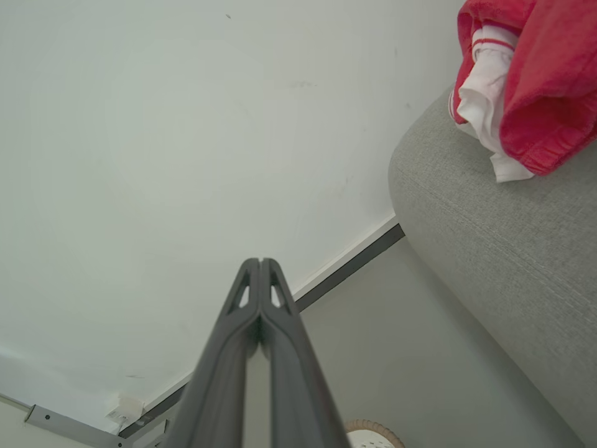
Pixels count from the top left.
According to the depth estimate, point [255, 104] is 0.58 m from the camera.
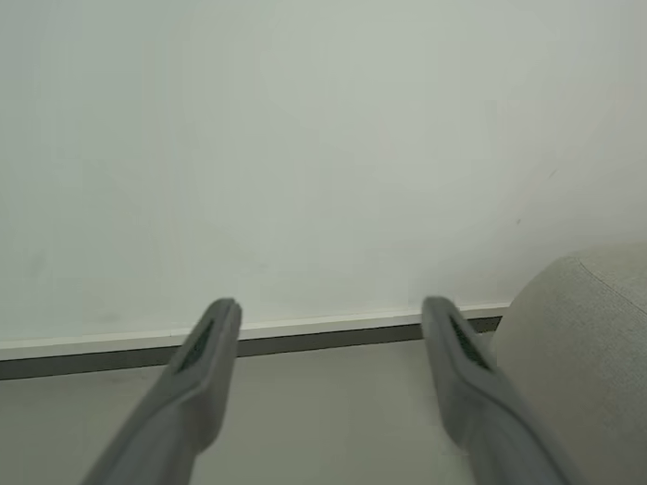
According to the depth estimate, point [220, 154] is 0.58 m from the camera.
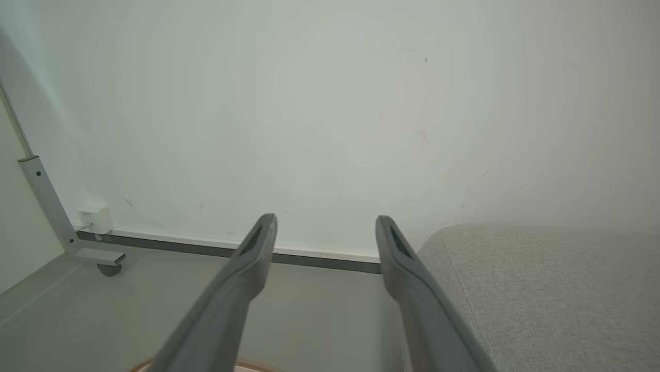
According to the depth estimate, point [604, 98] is 0.49 m from the camera.
